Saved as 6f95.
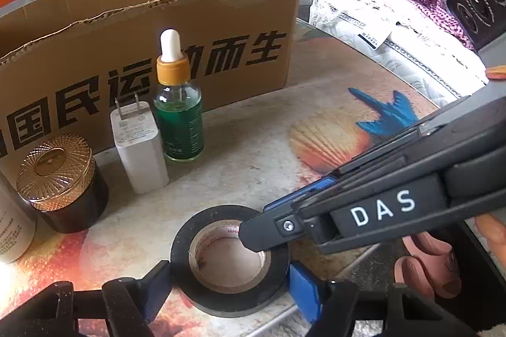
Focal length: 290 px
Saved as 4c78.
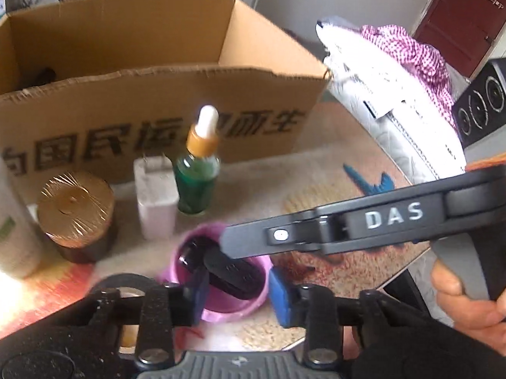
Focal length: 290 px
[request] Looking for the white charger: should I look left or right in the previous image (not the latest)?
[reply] Left
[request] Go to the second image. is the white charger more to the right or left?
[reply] Left
